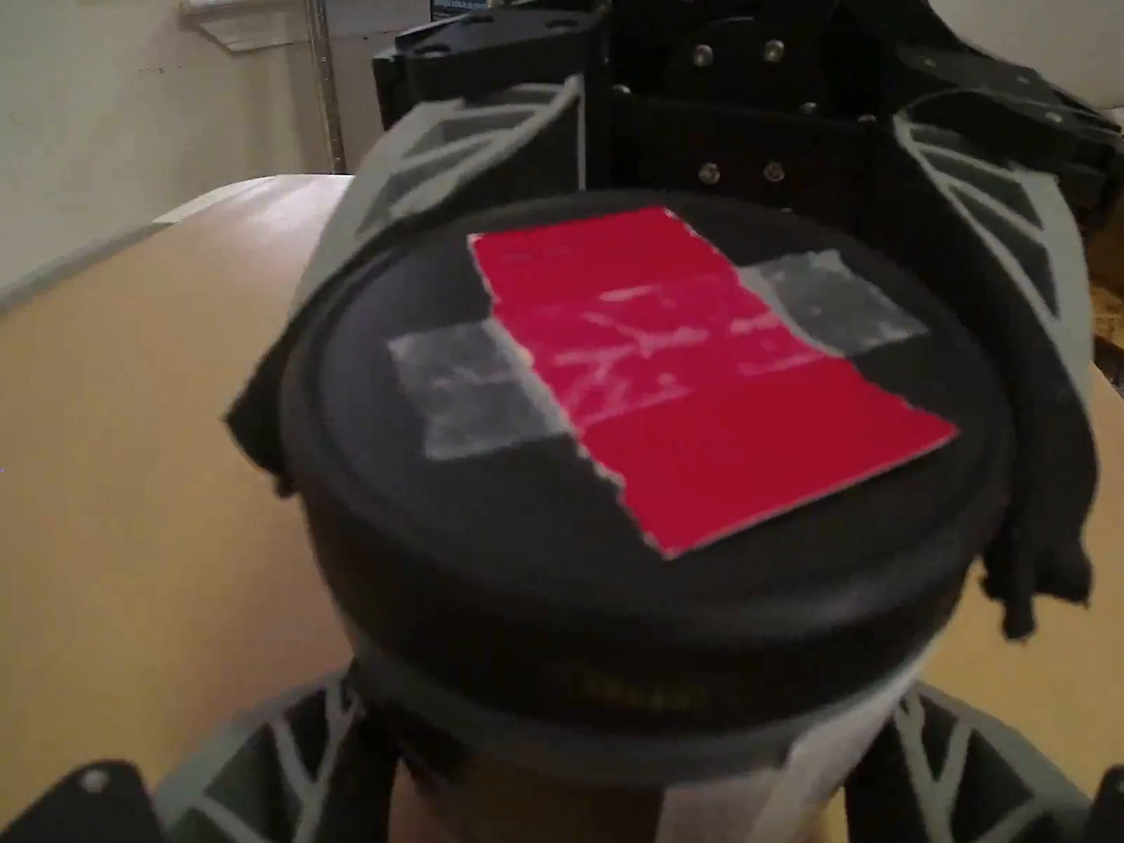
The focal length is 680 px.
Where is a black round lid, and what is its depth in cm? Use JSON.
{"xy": [493, 568], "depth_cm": 4.6}
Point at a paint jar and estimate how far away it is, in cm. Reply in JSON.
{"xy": [630, 694], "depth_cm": 4.9}
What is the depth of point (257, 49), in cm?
77.3
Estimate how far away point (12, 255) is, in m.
0.704
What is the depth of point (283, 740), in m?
0.082
